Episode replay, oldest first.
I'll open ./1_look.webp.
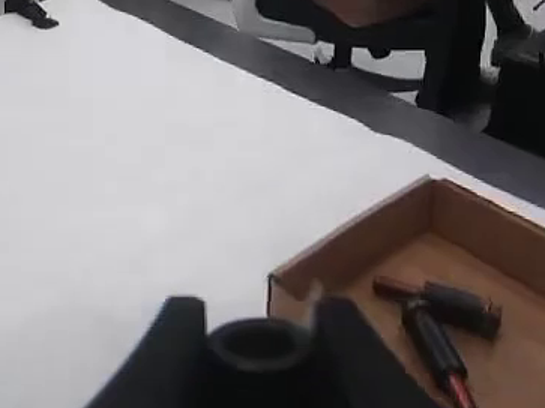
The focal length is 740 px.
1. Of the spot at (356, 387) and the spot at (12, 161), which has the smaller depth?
The spot at (356, 387).
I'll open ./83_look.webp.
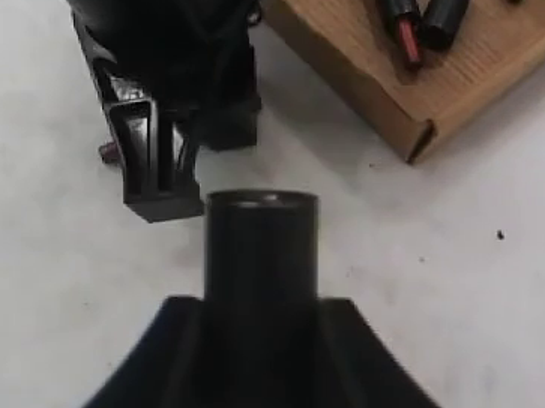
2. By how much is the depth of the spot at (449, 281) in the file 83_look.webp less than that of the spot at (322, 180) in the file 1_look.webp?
247 mm.
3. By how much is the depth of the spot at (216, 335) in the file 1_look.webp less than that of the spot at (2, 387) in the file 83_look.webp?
173 mm.
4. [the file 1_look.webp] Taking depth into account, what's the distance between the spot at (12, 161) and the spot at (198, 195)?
Approx. 144 mm.
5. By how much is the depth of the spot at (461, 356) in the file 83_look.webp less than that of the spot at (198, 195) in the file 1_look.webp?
233 mm.
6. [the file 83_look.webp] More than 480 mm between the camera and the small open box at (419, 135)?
No.
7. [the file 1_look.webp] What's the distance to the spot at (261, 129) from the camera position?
Approx. 605 mm.
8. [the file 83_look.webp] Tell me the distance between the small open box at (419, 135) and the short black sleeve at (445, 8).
Approx. 72 mm.
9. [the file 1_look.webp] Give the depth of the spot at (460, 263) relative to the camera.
Approx. 480 mm.
